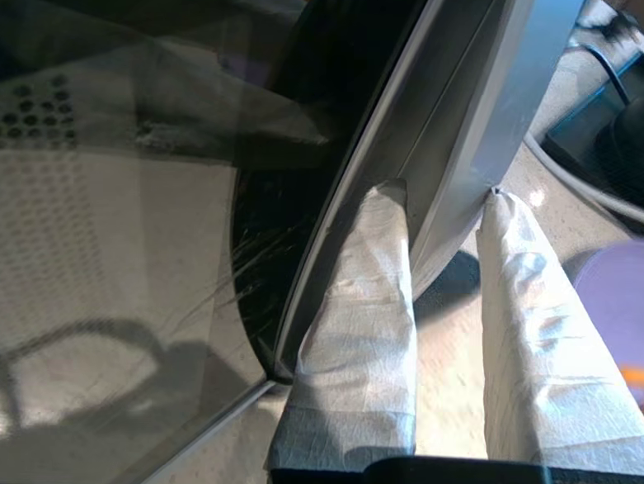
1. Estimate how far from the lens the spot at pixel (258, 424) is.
about 0.268 meters
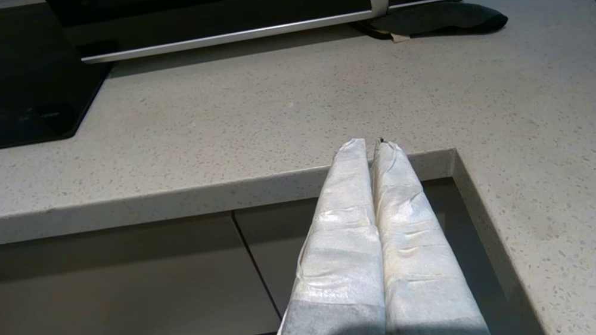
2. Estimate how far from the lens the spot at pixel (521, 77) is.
about 0.383 meters
